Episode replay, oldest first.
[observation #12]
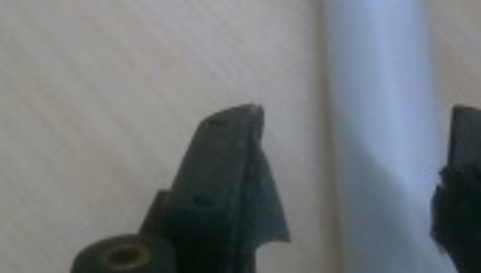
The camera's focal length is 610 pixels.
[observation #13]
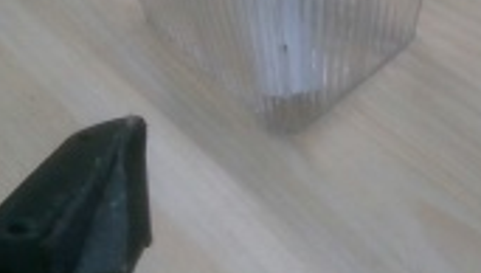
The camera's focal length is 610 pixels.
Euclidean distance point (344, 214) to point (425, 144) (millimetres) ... 44
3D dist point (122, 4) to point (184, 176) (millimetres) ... 103
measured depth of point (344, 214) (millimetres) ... 216
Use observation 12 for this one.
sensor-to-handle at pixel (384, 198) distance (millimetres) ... 121
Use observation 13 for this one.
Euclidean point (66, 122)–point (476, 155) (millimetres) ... 163
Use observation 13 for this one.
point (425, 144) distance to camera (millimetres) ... 229
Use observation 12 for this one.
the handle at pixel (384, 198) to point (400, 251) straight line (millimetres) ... 11
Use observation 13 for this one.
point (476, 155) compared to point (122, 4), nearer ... point (476, 155)
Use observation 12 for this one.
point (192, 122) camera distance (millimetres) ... 157
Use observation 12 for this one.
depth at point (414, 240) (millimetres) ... 117
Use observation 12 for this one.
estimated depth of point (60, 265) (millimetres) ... 149
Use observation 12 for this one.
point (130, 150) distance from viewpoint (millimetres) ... 156
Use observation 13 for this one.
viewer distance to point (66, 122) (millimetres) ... 255
